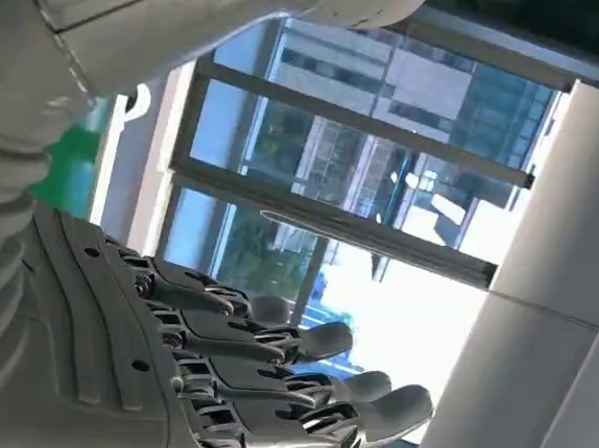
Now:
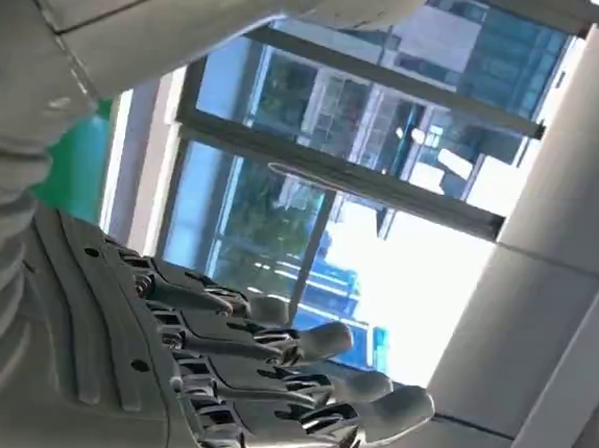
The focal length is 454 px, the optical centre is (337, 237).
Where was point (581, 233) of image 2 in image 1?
[575, 281]
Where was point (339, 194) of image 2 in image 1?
[333, 240]
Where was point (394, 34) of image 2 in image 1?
[388, 83]
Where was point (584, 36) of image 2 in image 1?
[569, 91]
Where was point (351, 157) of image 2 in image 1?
[346, 201]
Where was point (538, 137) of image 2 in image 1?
[528, 186]
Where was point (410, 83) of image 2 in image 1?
[402, 134]
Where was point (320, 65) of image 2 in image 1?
[315, 114]
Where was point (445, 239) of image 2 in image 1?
[438, 285]
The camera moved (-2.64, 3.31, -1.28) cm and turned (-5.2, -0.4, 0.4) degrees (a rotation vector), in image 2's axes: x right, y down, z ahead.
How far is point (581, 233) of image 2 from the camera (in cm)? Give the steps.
Match in image 1: (575, 281)
Lens distortion: small
With the camera's turn undone = (575, 281) rotated by (5.2, 0.4, -0.4) degrees = (578, 238)
Parallax in y = 238 - 233 = 5 px, too small to triangulate
Depth by eye ~ 276.4 cm
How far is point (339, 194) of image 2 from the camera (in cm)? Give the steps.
Match in image 1: (333, 240)
Lens distortion: small
With the camera's turn undone = (333, 240) rotated by (5.2, 0.4, -0.4) degrees = (336, 199)
Parallax in y = 199 - 194 = 5 px, too small to triangulate
Depth by eye ~ 298.0 cm
